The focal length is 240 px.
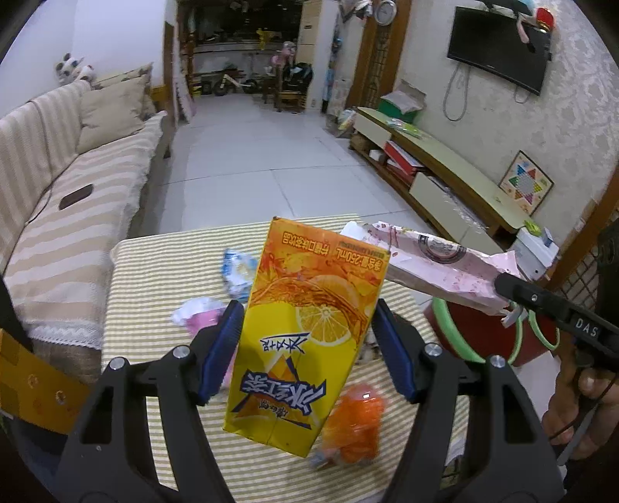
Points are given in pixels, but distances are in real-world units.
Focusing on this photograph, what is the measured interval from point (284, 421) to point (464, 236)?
133.3 cm

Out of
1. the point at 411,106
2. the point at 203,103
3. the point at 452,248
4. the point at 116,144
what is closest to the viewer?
the point at 452,248

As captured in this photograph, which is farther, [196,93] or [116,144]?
[196,93]

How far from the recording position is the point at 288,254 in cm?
10.1

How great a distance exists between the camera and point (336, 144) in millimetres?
2079

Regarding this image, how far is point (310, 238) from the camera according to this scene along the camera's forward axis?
10.0 centimetres

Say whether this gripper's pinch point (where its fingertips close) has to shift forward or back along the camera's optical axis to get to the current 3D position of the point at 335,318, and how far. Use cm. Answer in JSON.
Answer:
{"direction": "back", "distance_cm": 3.5}

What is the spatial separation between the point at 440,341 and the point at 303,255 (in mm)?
376

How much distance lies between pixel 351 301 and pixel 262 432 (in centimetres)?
8.1

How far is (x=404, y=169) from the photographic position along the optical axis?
1403 mm

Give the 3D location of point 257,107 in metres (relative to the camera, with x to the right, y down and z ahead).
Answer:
(-0.707, -1.838, 2.807)

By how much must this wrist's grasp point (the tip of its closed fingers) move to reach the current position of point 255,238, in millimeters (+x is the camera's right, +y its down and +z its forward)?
(-104, -43, 322)

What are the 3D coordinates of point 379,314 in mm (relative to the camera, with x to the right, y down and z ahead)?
(30, 31, 97)

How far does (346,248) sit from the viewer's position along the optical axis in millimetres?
97

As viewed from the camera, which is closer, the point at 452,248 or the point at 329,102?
the point at 452,248

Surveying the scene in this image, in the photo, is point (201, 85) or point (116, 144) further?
point (201, 85)

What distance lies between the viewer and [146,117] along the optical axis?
3.691 feet

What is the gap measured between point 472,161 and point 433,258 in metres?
1.618

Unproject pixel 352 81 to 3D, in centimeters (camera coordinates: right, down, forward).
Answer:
(49.9, -185.7, 224.6)

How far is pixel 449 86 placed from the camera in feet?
4.076

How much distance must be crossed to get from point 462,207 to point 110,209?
5.058 feet

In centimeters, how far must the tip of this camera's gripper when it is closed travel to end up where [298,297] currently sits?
3.4

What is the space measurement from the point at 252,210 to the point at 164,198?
1.853 ft

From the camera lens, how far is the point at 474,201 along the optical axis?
1.002m

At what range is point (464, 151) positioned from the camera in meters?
1.326

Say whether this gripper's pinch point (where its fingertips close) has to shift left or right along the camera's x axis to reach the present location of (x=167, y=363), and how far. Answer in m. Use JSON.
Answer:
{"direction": "left", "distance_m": 0.047}

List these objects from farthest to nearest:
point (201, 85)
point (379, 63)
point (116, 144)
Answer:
point (201, 85)
point (379, 63)
point (116, 144)
